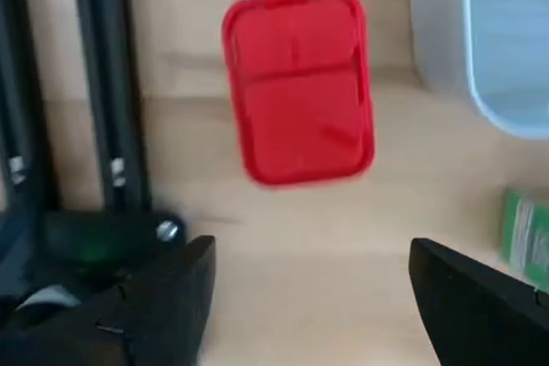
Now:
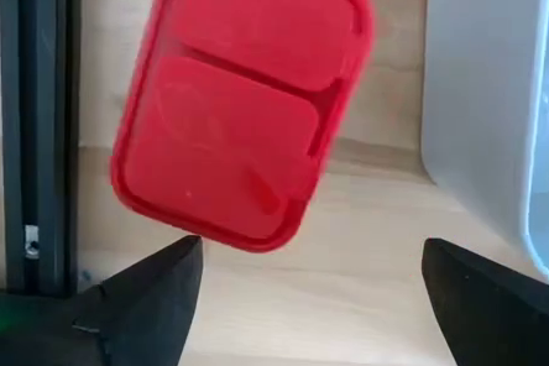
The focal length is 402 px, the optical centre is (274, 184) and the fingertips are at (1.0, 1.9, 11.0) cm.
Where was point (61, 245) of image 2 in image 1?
[139, 175]
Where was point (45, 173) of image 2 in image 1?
[122, 118]
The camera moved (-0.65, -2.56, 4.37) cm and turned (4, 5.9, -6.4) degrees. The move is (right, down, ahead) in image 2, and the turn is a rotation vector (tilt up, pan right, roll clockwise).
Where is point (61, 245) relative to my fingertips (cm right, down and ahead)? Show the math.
Match in image 1: (139, 175)
Lens distortion: small
Without the rotation = (139, 175) rotated by (-4, -5.9, 6.4) degrees = (92, 185)
Disparity in y = 185 − 245 = -60 px
Pixels from centre = 185 − 184 = 1 px
Depth = (focal length × move down − pixels from centre × move ahead) / disparity = (402 × (-2.56) − 1 × 4.37) / (-60) = (-1029.12 − 4.37) / (-60) = -1033.49 / (-60) = 17.2 cm
Right of the camera = (x − centre x) × depth / focal length = (61 − 274) × 17.2 / 402 = -9.1 cm
Down from the camera = (y − centre y) × depth / focal length = (245 − 184) × 17.2 / 402 = 2.6 cm
From the fingertips = (right, down, depth) − fingertips = (-9.1, 2.6, 17.2) − (1.0, 1.9, 11.0) = (-10.1, 0.7, 6.2) cm
Would closing now pinch that exact spot? no
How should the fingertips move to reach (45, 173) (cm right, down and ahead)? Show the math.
Match in image 1: (122, 118)
Lens distortion: small
Without the rotation = (122, 118) rotated by (-4, -5.9, 6.4) degrees = (82, 125)
Disparity in y = 125 − 173 = -48 px
Pixels from centre = 125 − 184 = -59 px
Depth = (focal length × move down − pixels from centre × move ahead) / disparity = (402 × (-2.56) − (-59) × 4.37) / (-48) = (-1029.12 − (-257.83)) / (-48) = -771.29 / (-48) = 16.1 cm
Right of the camera = (x − centre x) × depth / focal length = (45 − 274) × 16.1 / 402 = -9.2 cm
Down from the camera = (y − centre y) × depth / focal length = (173 − 184) × 16.1 / 402 = -0.4 cm
From the fingertips = (right, down, depth) − fingertips = (-9.2, -0.4, 16.1) − (1.0, 1.9, 11.0) = (-10.2, -2.3, 5.1) cm
Would closing now pinch that exact spot? no
